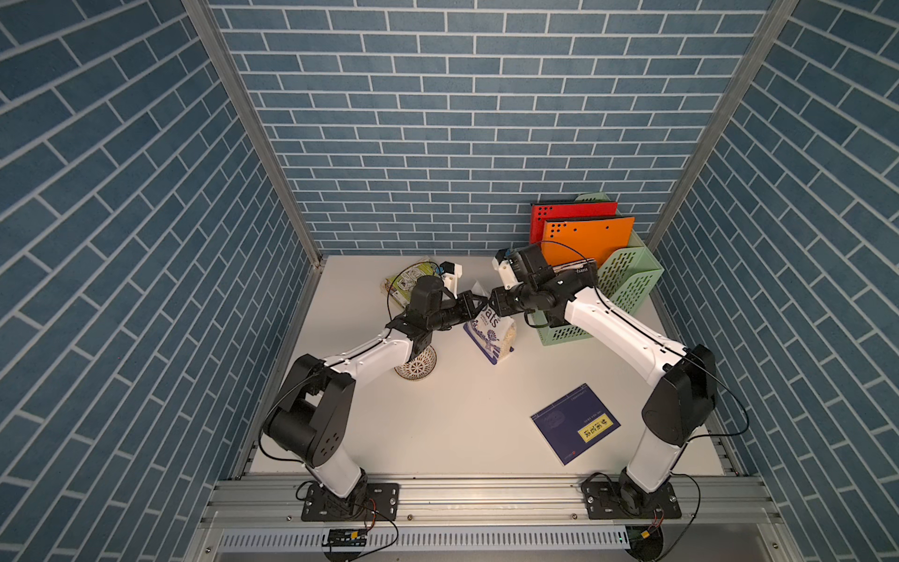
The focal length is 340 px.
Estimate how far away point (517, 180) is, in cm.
102.6
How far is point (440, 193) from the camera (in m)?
1.066
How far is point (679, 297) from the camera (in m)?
1.081
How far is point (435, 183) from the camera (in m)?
1.040
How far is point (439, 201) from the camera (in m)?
1.090
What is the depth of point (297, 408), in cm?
48.1
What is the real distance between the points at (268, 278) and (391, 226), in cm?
40.3
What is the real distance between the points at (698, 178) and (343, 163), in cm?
102.2
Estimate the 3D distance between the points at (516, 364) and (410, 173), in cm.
63.4
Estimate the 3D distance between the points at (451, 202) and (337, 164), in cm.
35.0
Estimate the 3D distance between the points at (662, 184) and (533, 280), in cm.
69.2
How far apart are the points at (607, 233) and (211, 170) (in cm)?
95.3
